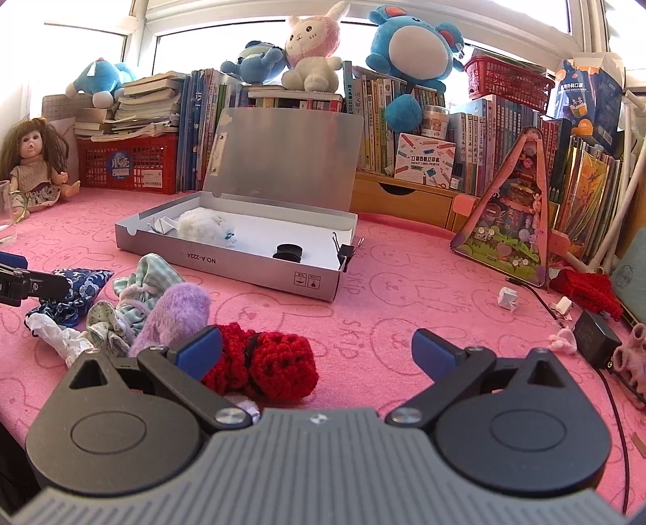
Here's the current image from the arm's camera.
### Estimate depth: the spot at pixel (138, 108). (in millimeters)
562 millimetres.

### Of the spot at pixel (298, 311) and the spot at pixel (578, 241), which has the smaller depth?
The spot at pixel (298, 311).

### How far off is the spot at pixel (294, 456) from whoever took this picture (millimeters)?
45 millimetres.

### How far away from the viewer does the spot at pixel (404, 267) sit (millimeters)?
402 millimetres.

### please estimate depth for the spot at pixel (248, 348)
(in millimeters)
173 millimetres.

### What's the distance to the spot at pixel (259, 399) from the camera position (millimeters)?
173 millimetres.

